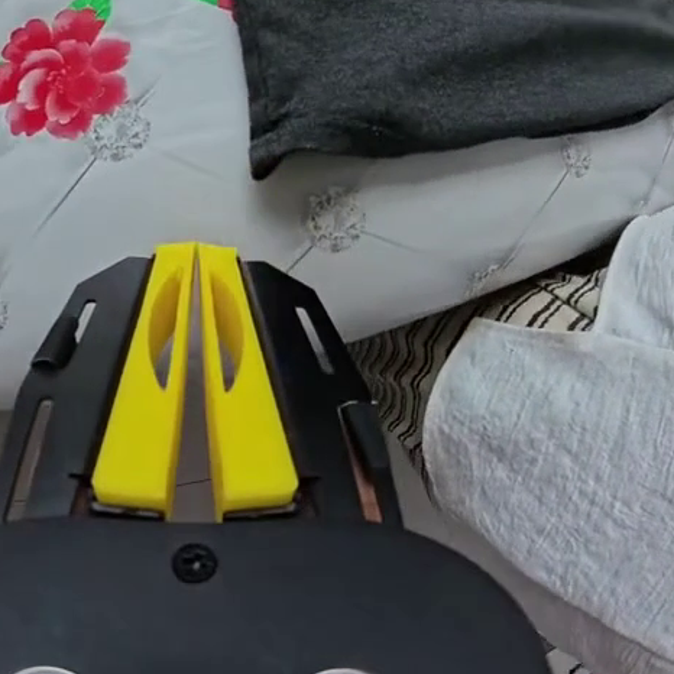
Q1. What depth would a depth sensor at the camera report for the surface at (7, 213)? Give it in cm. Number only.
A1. 14.6

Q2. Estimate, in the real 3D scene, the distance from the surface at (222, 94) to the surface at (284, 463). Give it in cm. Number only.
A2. 17.7

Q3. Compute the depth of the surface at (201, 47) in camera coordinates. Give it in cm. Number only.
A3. 16.2

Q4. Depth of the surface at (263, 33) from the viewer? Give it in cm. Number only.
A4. 16.4

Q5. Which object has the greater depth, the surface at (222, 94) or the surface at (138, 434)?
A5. surface at (222, 94)

